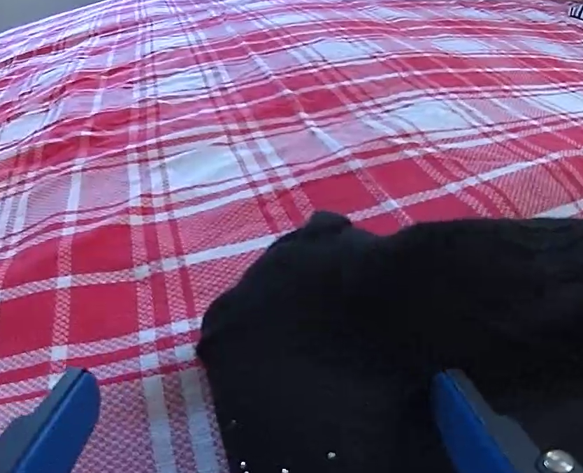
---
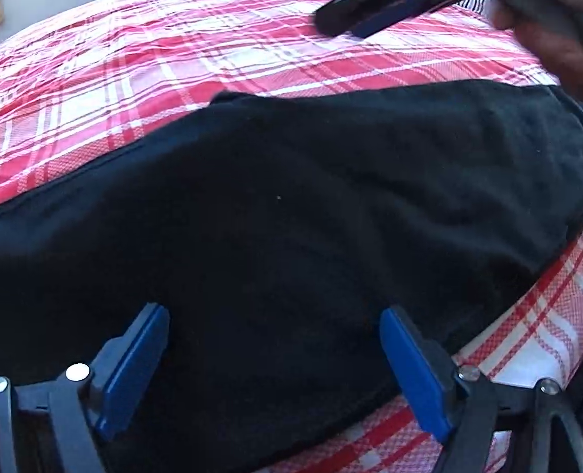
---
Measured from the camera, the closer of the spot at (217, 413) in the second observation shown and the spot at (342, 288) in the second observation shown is the spot at (217, 413) in the second observation shown.
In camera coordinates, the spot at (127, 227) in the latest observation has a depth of 4.6 in.
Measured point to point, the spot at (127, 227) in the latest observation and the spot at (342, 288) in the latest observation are 3.5 in apart.
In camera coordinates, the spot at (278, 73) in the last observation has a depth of 9.4 in.
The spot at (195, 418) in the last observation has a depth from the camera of 3.4 in.
